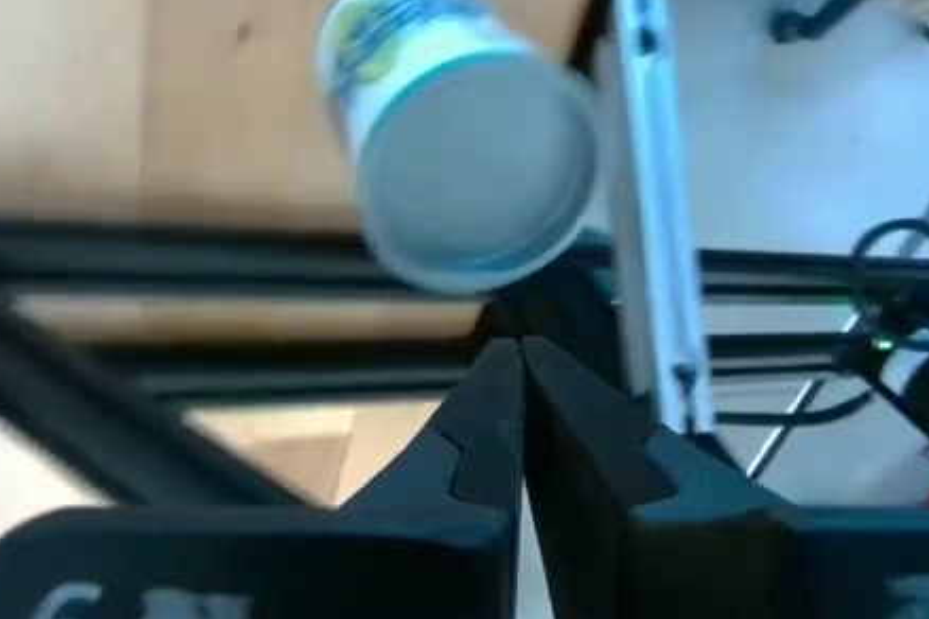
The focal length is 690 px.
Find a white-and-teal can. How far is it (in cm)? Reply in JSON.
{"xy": [463, 113], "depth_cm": 16.5}
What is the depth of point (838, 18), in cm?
132.1
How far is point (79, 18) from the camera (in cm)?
20.0
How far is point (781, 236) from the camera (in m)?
1.71
